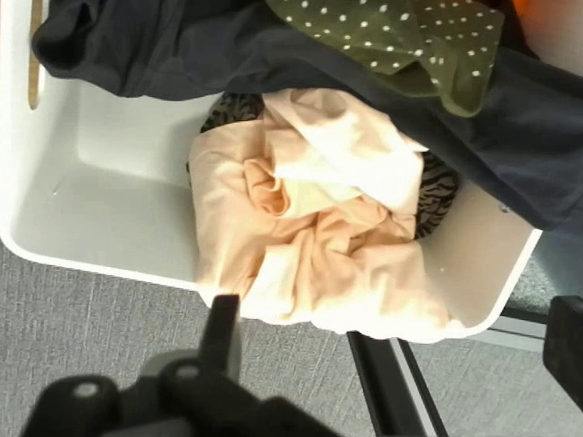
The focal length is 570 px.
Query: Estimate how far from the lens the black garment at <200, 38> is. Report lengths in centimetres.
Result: About 40.1 centimetres.
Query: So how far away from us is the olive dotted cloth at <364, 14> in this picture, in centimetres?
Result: About 33.8 centimetres.
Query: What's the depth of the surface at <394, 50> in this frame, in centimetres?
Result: About 34.8 centimetres.
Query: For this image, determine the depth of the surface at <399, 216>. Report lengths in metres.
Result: About 0.521 metres.
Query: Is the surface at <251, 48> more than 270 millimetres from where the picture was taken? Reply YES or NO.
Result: YES.
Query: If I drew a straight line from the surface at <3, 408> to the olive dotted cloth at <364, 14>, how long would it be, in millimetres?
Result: About 1565 millimetres.
